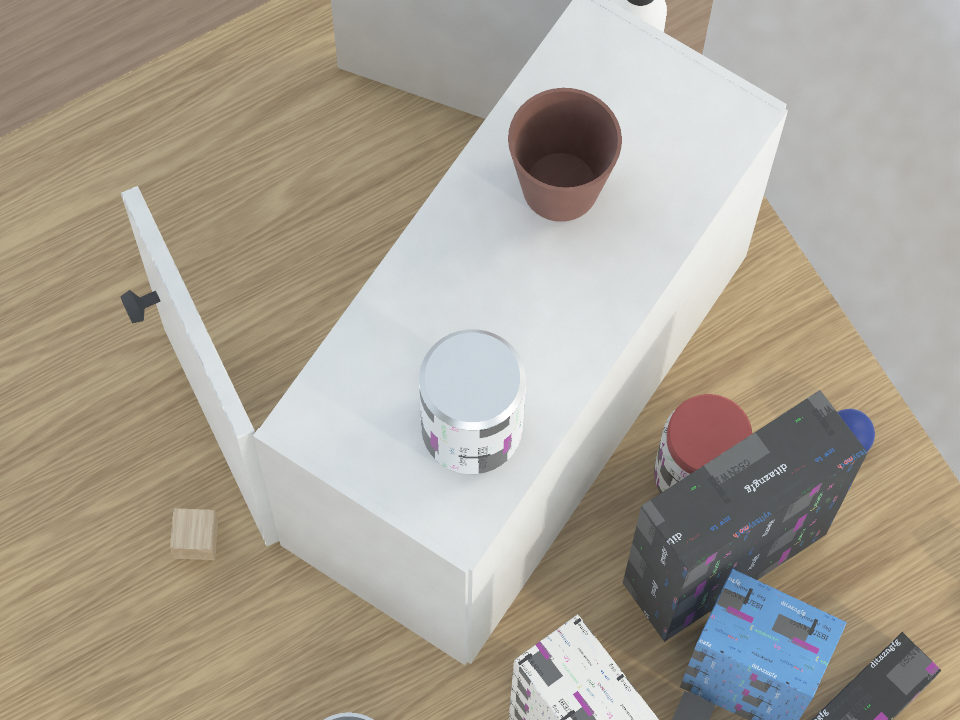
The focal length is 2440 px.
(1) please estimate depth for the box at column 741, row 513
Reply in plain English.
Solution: The z-distance from the camera to the box at column 741, row 513 is 1.83 m.
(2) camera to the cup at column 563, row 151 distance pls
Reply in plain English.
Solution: From the viewpoint of this photo, the cup at column 563, row 151 is 1.85 m away.
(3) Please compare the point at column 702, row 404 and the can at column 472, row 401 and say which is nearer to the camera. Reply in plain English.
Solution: Between the can at column 472, row 401 and the point at column 702, row 404, the nearer to the camera turns out to be the can at column 472, row 401.
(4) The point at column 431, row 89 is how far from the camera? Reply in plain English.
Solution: The picture puts the point at column 431, row 89 at a depth of 2.18 m.
